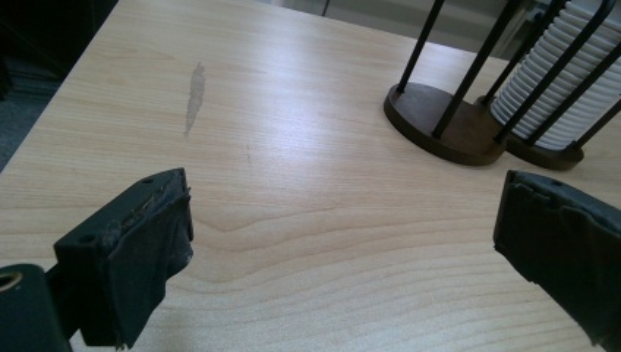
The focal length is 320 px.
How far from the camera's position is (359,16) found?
147.8 centimetres

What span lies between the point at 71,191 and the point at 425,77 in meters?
0.351

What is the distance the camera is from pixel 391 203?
0.187 meters

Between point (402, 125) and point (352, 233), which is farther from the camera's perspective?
point (402, 125)

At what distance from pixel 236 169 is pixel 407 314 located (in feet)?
0.361

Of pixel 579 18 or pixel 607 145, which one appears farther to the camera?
pixel 607 145

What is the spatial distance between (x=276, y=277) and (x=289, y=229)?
2.7 cm

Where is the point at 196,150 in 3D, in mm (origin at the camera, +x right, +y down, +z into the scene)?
(-62, -14, 175)

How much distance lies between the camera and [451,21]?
1575 mm

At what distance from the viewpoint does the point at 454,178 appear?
226mm

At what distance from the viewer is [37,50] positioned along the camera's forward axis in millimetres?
1064

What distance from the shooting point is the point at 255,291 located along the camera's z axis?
0.126 metres

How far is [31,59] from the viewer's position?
1.135 m

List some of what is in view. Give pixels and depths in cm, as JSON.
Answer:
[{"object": "holder", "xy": [440, 125], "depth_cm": 23.7}]

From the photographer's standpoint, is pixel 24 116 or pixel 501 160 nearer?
pixel 501 160

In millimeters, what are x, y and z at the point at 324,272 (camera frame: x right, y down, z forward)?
(7, 43, 141)

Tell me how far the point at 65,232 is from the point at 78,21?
1.279m

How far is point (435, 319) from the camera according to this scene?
13.8cm
